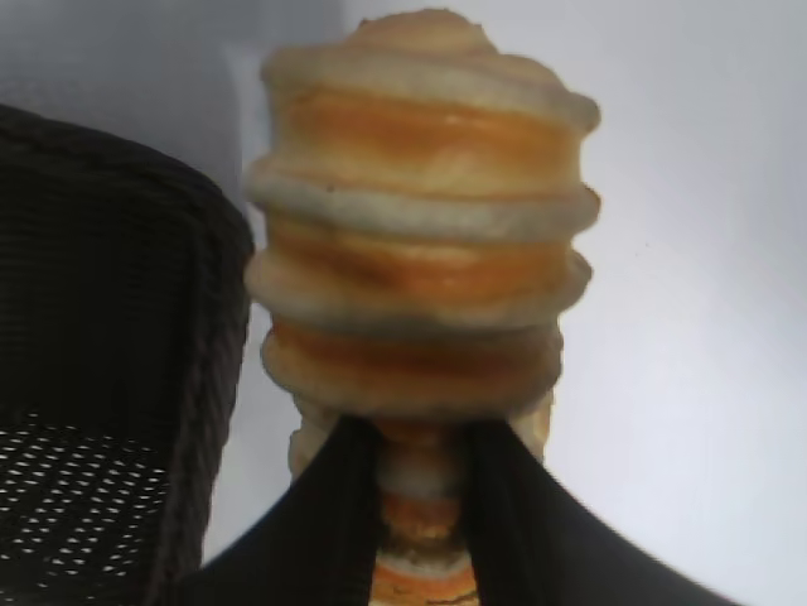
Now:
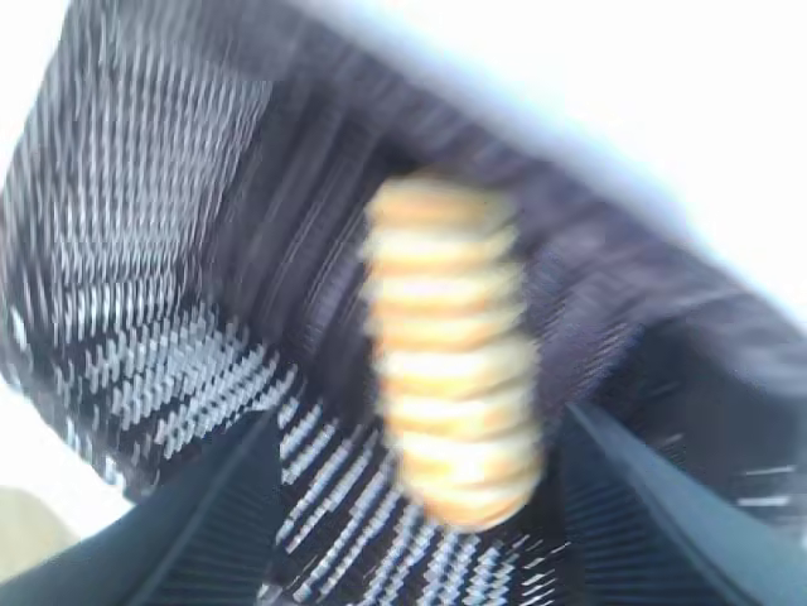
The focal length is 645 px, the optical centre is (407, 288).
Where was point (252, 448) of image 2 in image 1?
on the gripper
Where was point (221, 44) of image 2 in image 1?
out of view
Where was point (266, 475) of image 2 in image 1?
on the gripper
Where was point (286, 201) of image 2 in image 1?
out of view
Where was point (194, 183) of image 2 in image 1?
out of view
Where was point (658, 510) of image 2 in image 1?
on the gripper
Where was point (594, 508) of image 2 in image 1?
on the gripper
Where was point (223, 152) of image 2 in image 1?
out of view
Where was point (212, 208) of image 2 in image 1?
out of view
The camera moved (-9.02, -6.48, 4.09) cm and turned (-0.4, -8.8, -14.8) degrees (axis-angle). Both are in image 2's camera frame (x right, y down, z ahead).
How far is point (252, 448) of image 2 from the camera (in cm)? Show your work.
In image 1: it moves with the camera, so can't triangulate
Depth by eye ≈ 10.3 cm
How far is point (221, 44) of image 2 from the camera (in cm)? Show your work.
In image 1: out of view, so can't triangulate
Depth by eye ≈ 27.5 cm
